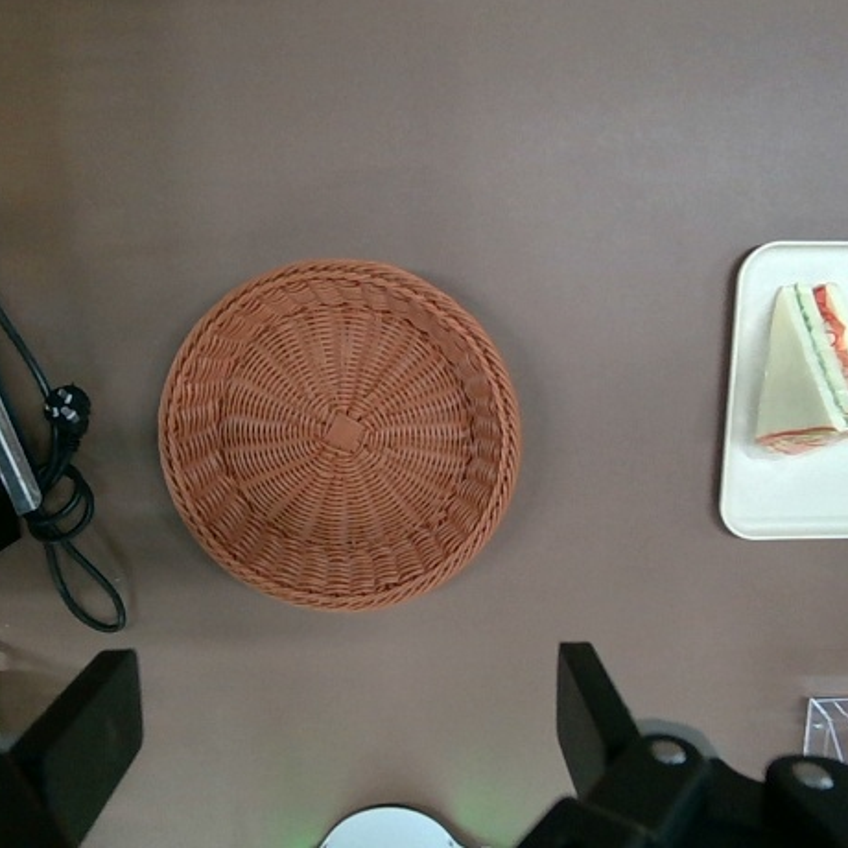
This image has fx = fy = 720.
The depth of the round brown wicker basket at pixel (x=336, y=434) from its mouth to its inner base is 1.8 inches.
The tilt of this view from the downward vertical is 12°.
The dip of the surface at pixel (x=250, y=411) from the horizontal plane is 8°.
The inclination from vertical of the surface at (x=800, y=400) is 2°.
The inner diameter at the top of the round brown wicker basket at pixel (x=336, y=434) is 10.8 inches.
